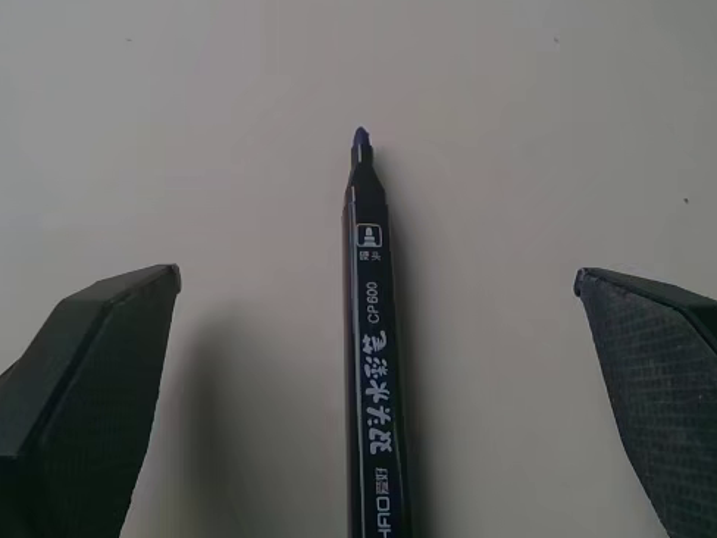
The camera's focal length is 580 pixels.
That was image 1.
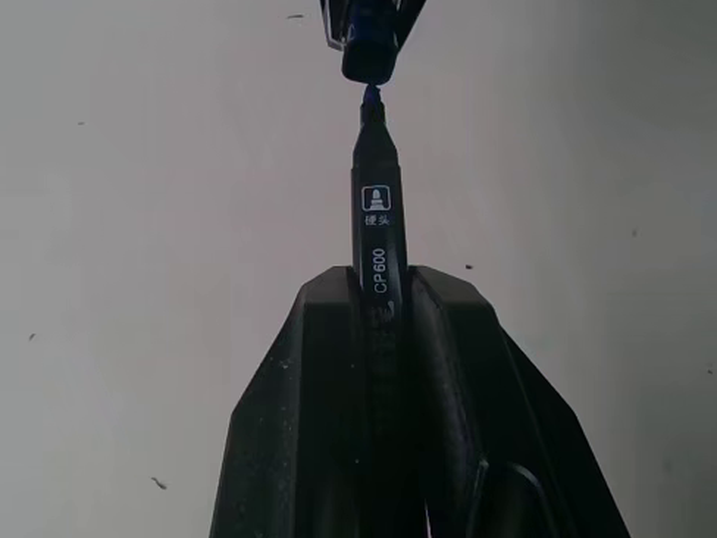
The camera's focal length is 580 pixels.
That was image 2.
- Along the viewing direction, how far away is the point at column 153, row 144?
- 20.3 centimeters
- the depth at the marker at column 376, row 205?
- 10.1 centimeters
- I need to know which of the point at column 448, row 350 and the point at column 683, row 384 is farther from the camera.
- the point at column 683, row 384
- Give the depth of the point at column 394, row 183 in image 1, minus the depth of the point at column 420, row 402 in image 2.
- 5.4 centimeters
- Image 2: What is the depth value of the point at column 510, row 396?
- 6.6 centimeters
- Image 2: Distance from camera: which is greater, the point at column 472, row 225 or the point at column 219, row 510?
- the point at column 472, row 225
